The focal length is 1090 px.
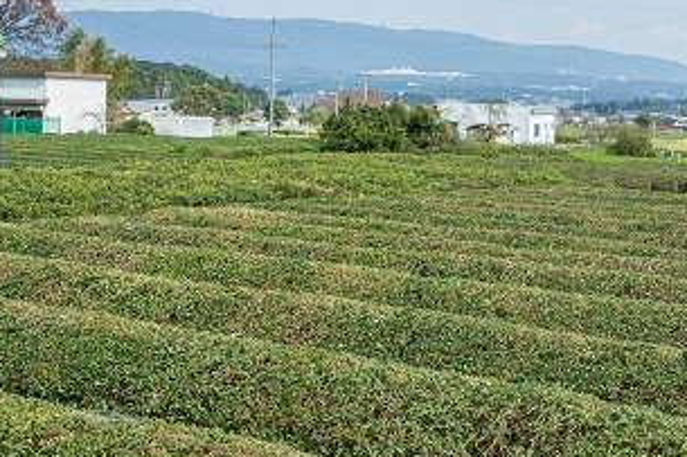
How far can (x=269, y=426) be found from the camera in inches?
286

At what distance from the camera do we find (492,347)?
8698 millimetres

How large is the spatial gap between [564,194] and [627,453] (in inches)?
730

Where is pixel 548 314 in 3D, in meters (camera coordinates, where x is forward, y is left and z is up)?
(10.10, -1.91, -0.80)

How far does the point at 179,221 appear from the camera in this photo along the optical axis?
57.1ft

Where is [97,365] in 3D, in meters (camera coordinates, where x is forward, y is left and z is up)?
(8.28, 1.73, -0.97)

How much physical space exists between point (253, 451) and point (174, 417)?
1.62m

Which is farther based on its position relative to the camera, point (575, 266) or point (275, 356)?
point (575, 266)

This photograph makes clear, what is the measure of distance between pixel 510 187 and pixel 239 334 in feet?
60.2

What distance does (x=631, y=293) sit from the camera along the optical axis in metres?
11.4

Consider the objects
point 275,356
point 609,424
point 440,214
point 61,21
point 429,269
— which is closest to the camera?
point 609,424

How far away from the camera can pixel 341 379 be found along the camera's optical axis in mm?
7491

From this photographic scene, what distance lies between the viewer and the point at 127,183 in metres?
21.7

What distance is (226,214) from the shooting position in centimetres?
1828

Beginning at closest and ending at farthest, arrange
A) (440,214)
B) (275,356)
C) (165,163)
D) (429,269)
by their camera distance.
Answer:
(275,356)
(429,269)
(440,214)
(165,163)

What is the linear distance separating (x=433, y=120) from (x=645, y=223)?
25.1 m

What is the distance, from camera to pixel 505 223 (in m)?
18.0

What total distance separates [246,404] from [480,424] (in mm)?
1622

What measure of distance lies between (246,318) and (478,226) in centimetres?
824

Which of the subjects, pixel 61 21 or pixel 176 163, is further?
pixel 61 21

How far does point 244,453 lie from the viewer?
20.1ft

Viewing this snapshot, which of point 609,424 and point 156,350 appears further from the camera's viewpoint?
point 156,350

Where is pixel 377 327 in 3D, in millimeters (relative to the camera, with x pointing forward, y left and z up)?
(9327, -297, -827)
